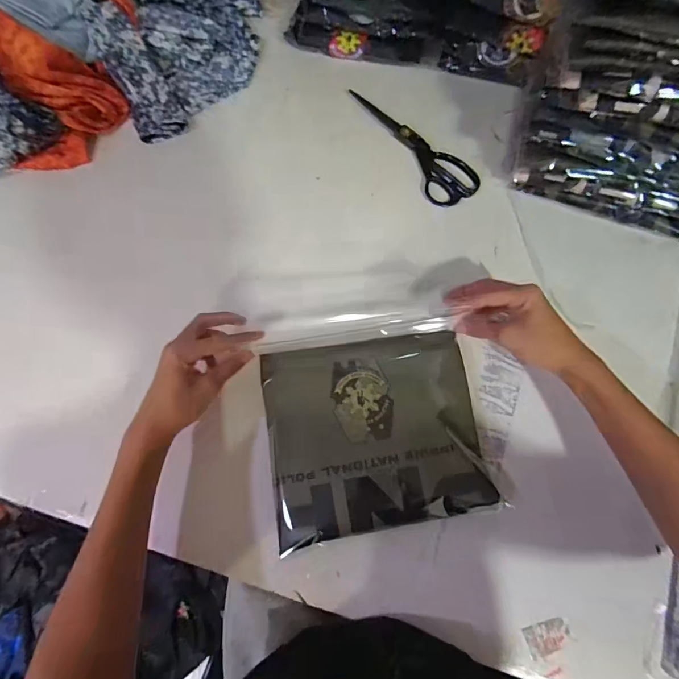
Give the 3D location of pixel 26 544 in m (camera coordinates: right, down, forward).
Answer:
(-0.747, 0.489, 0.959)

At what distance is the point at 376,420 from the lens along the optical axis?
0.427 m

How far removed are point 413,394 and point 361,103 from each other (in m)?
0.447

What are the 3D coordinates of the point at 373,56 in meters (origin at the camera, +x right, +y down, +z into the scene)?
(0.052, -0.438, 0.621)

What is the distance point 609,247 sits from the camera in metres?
0.523

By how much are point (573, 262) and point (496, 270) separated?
0.099m

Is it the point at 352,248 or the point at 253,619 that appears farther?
the point at 352,248

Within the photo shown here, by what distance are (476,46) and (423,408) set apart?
53.0 centimetres

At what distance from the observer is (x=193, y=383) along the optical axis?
0.388 m

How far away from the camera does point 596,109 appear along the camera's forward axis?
420mm

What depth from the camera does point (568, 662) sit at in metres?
0.374

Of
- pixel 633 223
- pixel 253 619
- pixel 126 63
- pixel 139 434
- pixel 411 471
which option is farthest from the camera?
pixel 126 63

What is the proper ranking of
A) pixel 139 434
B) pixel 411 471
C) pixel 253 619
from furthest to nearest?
pixel 253 619, pixel 411 471, pixel 139 434

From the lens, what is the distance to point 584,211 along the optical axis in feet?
1.741

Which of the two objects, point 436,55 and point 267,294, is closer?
point 267,294

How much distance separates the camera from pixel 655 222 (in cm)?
51.5

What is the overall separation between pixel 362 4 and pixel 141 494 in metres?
0.690

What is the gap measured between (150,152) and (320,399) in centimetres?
43.7

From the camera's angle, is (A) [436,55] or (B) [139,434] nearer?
(B) [139,434]

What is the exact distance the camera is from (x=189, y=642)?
37.87 inches

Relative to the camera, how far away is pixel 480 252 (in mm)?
529

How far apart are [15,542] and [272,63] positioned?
1163 millimetres

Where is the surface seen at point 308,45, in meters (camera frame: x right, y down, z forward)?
(-0.048, -0.459, 0.628)
